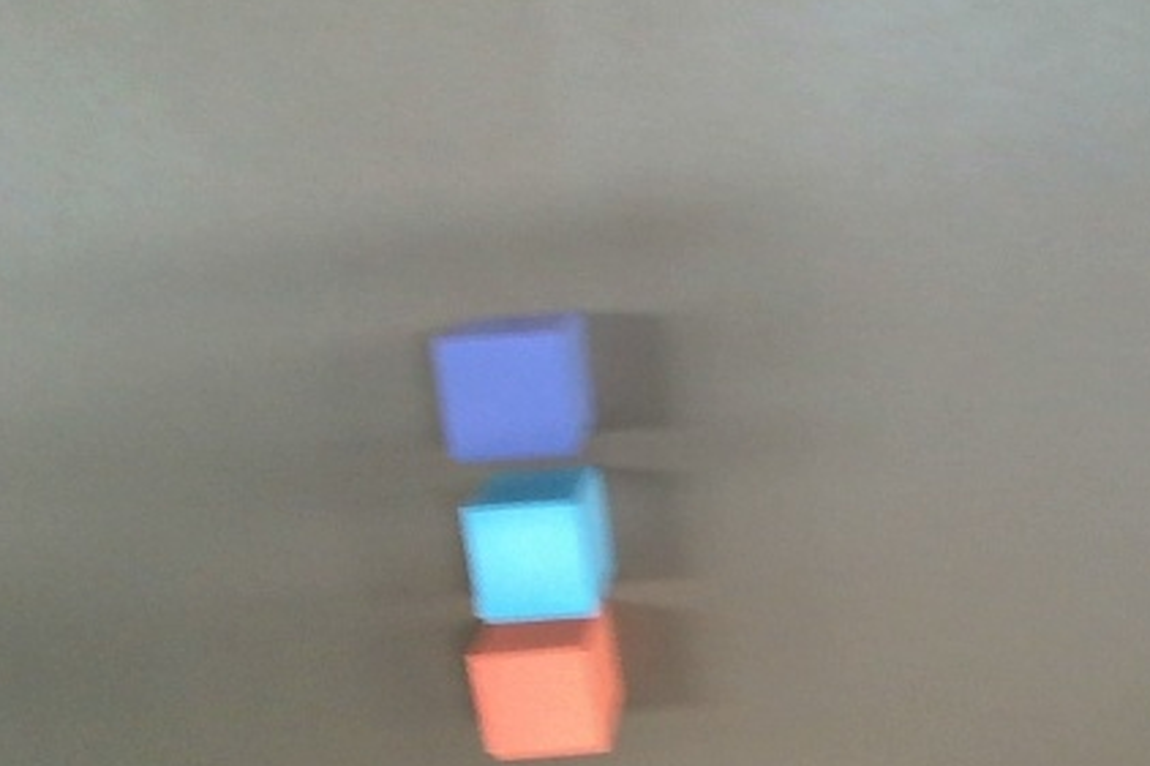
**What's the grasp width for the blue block at 535,530 in centimeters?**
7.9 cm

**how far is it the orange block at 549,680 to the blue block at 535,530
[centimeters]**
8.3 cm

**Estimate depth: the blue block at 535,530. [centimeters]**
53.6 cm

